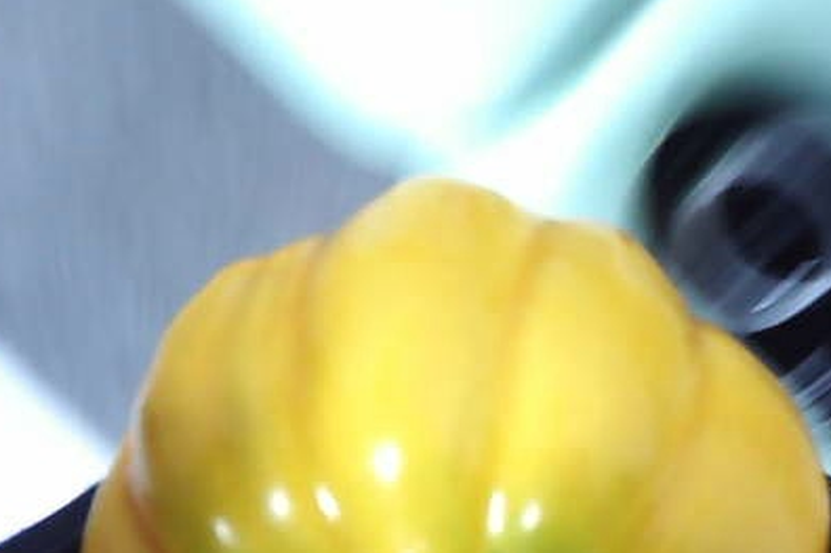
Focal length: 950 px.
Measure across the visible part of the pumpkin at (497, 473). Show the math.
Real span: about 6.9 cm
Edge pixels: (110, 473), (823, 473)
Span in pixels = 823 - 110 = 713 px
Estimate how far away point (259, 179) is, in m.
0.279
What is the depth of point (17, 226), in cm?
29.4
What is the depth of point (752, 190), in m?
0.183
